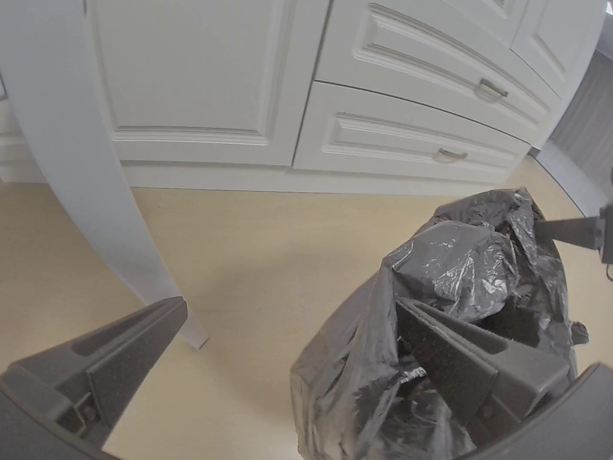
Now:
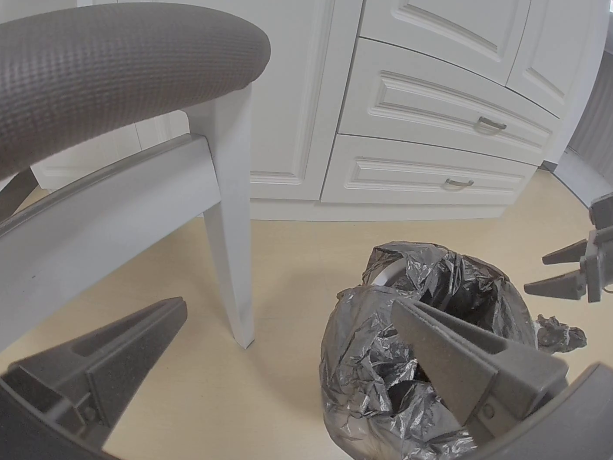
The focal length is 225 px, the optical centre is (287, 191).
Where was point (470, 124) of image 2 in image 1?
[470, 85]
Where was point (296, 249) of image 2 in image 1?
[263, 225]
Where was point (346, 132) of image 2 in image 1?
[325, 79]
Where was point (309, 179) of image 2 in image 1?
[278, 139]
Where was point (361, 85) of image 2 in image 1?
[345, 19]
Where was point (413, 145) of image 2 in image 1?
[406, 102]
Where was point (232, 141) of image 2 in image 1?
moved
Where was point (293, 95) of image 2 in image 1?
[257, 26]
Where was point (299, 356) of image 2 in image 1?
[264, 359]
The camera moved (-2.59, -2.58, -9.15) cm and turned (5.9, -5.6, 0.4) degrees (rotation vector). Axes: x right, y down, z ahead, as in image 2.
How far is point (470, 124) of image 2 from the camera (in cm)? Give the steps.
Match in image 1: (470, 85)
Lens distortion: too large to triangulate
Estimated depth ≈ 42.7 cm
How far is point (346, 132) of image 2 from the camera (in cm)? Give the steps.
Match in image 1: (325, 79)
Lens distortion: too large to triangulate
Estimated depth ≈ 43.3 cm
